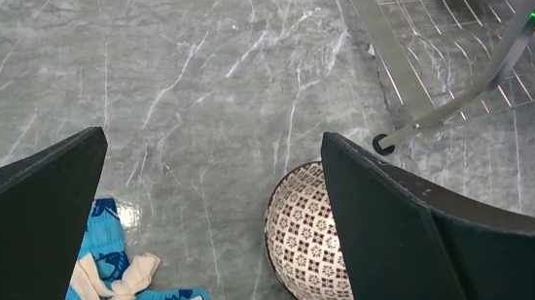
From the tips of the fingers, how far forward along the approach axis is the brown-grey patterned bowl located at (303, 247)?
1. 2.8cm
2. 1.5cm
-> 1
How much lateral travel brings the tool tip in line with the brown-grey patterned bowl located at (303, 247)?
1. left: 7.3cm
2. right: 7.3cm
-> 2
